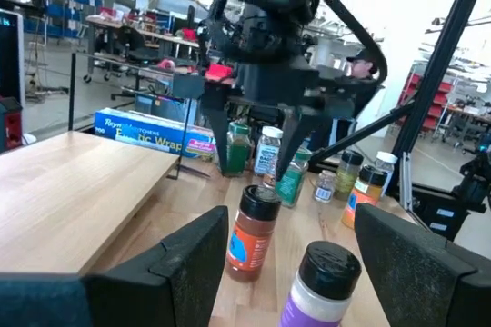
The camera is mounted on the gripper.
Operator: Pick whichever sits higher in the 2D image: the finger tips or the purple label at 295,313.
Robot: The finger tips.
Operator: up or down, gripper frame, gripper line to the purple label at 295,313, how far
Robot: 5.0 inches down.
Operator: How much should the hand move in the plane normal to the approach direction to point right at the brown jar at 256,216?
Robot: 0.6 inches left; 3.9 inches down.
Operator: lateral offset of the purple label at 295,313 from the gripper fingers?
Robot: 0.6 inches right.
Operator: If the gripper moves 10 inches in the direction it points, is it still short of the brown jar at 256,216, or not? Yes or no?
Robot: No.
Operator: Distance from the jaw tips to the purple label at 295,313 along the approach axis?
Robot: 3.0 inches.
